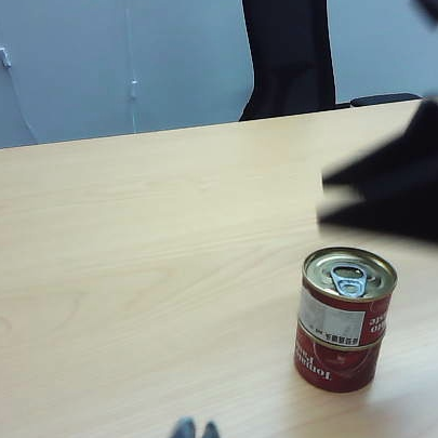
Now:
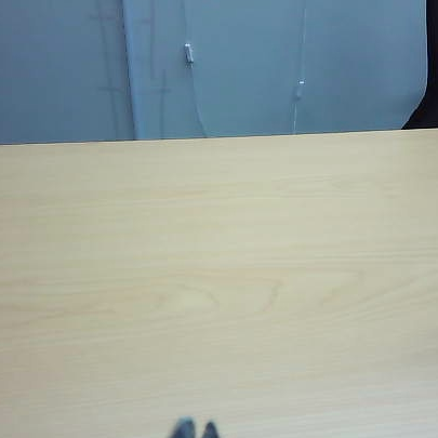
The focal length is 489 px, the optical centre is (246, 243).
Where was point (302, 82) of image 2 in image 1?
[134, 82]
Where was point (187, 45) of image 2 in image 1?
[1, 49]
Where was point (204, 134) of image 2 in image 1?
[37, 143]
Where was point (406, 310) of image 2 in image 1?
[210, 300]
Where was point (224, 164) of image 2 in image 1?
[30, 174]
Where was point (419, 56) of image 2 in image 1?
[245, 53]
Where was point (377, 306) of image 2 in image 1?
[183, 300]
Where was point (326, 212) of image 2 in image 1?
[138, 213]
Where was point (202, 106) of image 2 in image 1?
[29, 113]
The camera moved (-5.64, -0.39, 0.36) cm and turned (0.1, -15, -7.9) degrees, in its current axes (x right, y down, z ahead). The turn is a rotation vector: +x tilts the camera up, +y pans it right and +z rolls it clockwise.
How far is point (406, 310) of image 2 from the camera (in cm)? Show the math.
Match in image 1: (210, 300)
Lens distortion: small
Corrected for the turn = (210, 300) rotated by (-0.1, 15, 7.9) degrees = (331, 305)
Disparity in x = 331 − 406 = -75 px
Pixels from centre = 331 − 246 = 85 px
Depth = (focal length × move right − pixels from centre × move ahead) ÷ disparity = (489 × (-5.64) − 85 × 0.36) ÷ (-75) = (-2757.96 − 30.6) ÷ (-75) = -2788.56 ÷ (-75) = 37.2 cm
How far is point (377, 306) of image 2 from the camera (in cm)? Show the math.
Match in image 1: (183, 300)
Lens distortion: small
Corrected for the turn = (183, 300) rotated by (-0.1, 15, 7.9) degrees = (304, 300)
Disparity in x = 304 − 377 = -73 px
Pixels from centre = 304 − 246 = 58 px
Depth = (focal length × move right − pixels from centre × move ahead) ÷ disparity = (489 × (-5.64) − 58 × 0.36) ÷ (-73) = (-2757.96 − 20.88) ÷ (-73) = -2778.84 ÷ (-73) = 38.1 cm
